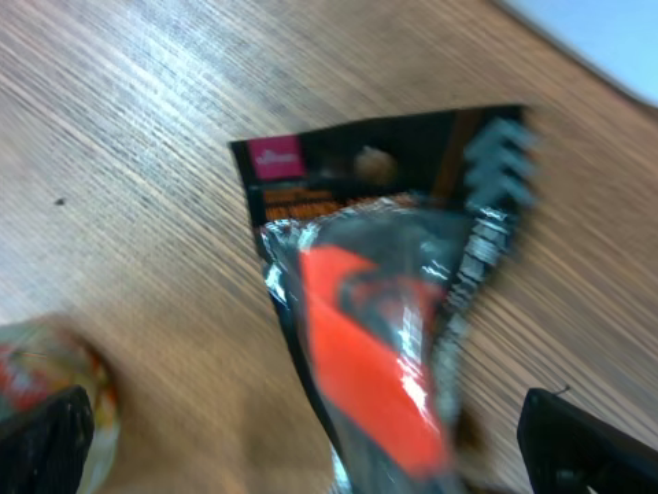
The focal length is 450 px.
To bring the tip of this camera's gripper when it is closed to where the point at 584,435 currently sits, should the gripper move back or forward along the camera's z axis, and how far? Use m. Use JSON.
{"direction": "back", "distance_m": 0.019}

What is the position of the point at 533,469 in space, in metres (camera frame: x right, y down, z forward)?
(0.042, 0.045, 0.092)

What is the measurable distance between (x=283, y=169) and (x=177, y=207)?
0.040 metres

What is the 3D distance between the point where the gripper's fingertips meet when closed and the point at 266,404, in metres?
0.053

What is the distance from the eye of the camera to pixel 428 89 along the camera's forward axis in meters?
0.138

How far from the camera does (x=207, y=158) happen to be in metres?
0.143

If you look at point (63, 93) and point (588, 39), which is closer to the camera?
point (588, 39)

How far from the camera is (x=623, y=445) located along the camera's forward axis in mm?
71

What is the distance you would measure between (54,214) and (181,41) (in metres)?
0.073

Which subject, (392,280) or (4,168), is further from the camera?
(4,168)

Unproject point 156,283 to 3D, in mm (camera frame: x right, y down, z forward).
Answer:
(-57, 12, 145)

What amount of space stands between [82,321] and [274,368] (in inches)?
2.69

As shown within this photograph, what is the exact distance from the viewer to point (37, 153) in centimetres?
14.8

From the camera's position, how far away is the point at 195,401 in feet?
0.475

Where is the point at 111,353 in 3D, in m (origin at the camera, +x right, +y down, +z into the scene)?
(-0.074, 0.036, 0.147)

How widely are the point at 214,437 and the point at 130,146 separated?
10.1cm

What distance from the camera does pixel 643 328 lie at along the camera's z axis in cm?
13.4

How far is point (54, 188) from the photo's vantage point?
0.148m

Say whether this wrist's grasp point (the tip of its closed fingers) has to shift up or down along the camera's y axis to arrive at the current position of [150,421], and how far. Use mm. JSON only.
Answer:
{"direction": "down", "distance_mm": 24}

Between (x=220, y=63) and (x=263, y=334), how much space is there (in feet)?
0.292

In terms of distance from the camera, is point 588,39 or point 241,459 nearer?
point 588,39

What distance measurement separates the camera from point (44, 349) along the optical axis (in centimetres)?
13.2

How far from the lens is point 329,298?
0.121 meters

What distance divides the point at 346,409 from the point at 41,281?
0.372ft

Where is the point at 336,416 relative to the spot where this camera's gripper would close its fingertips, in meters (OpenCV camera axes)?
(0.007, 0.011, 0.024)
